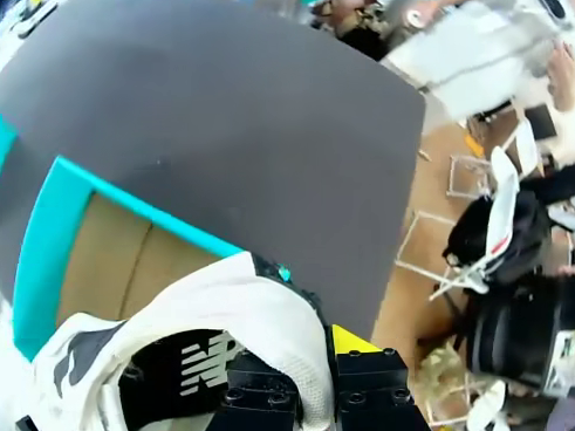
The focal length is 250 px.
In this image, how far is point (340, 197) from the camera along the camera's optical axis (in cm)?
47.0

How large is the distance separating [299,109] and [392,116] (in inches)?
9.97

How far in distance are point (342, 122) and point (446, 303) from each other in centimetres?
148.8

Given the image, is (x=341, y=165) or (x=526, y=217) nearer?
(x=341, y=165)

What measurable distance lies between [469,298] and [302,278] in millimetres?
1622

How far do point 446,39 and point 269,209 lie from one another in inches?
30.92

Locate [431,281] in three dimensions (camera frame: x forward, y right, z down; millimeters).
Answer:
(1345, 910, 416)

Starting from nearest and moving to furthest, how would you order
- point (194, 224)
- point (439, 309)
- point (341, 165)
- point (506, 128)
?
point (194, 224) < point (341, 165) < point (439, 309) < point (506, 128)

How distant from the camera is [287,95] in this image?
1.622 ft

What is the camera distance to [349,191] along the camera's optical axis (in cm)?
47.8

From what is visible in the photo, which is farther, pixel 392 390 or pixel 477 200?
pixel 477 200

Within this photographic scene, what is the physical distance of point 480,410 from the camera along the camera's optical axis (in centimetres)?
78.7

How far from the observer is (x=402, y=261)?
1307 mm

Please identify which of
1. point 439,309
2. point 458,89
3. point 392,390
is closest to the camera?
point 392,390

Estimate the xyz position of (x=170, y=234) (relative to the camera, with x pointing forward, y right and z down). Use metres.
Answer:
(0.377, -0.195, 0.029)

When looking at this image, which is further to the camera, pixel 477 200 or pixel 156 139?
pixel 477 200

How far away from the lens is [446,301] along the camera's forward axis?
125.9 centimetres

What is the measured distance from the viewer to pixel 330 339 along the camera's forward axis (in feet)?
0.32

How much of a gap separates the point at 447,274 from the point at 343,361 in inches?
65.05

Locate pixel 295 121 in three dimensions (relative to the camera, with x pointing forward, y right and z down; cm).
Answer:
(48.4, 1.3, -19.4)

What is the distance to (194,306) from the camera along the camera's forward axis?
8.8cm

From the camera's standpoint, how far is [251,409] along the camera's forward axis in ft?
0.20

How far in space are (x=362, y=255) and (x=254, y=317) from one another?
15.93 inches
